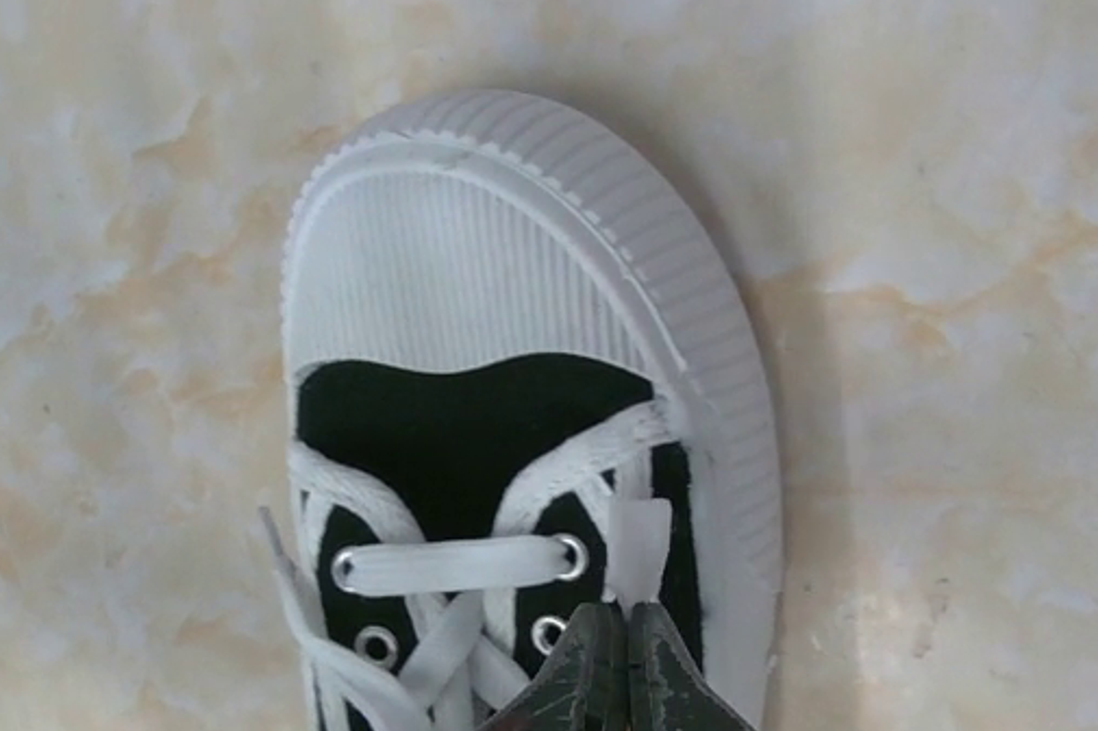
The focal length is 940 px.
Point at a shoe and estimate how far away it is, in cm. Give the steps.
Location: (531, 399)
Edge pixels: (290, 467), (765, 379)
Span in the image = √((765 − 290)² + (467 − 379)²) = 483 px
Real span ≈ 9.2 cm
Distance from the camera = focal length × real span ÷ span in the image = 940 × 9.2 ÷ 483 = 17.9 cm
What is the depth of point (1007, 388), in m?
0.18
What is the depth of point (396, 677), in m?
0.17
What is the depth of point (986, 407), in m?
0.18
